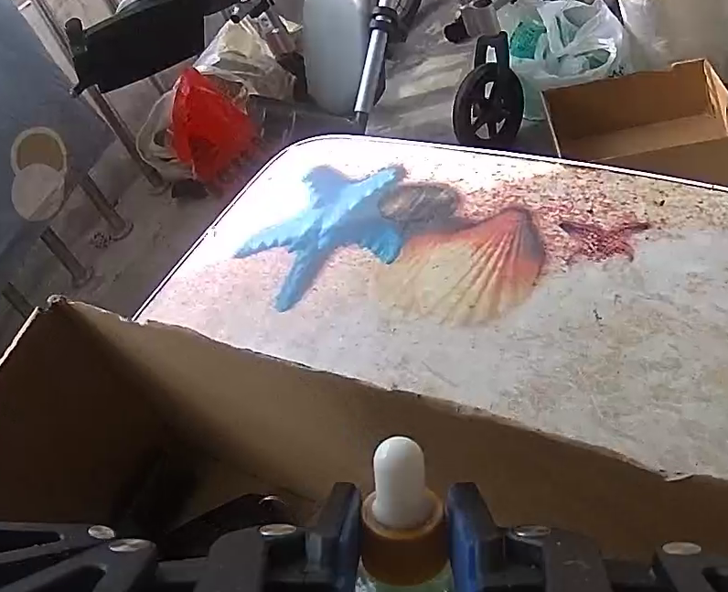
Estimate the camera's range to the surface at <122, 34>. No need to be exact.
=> ~94 cm
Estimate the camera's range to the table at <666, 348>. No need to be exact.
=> ~29 cm
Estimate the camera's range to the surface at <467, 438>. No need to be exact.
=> ~17 cm
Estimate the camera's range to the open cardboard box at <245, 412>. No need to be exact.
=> ~24 cm
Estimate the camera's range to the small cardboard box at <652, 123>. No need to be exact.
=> ~109 cm
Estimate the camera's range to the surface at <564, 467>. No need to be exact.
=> ~15 cm
